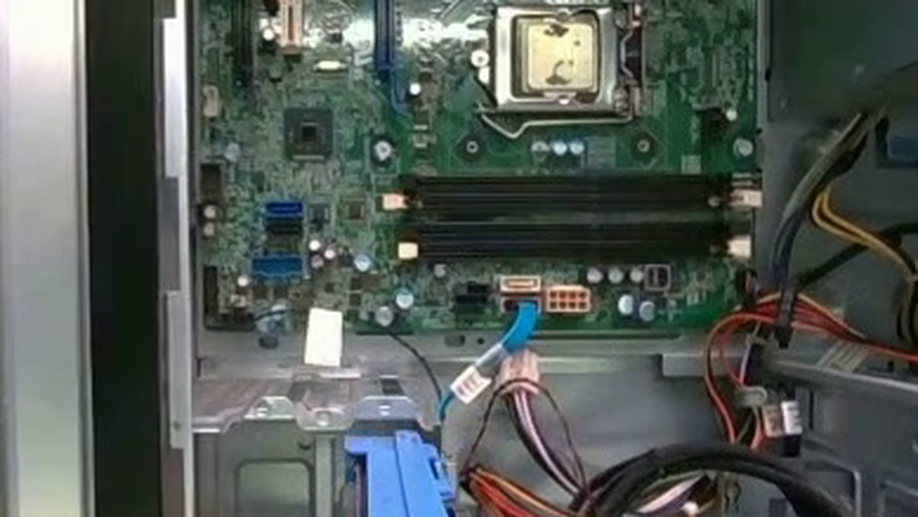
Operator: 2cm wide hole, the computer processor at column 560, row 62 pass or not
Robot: no
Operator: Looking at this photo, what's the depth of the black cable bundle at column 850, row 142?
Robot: 39.0cm
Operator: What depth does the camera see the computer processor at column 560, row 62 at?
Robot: 40.2cm
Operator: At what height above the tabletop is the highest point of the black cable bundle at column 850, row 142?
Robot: 5.0cm
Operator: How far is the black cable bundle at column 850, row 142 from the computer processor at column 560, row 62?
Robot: 12.6cm
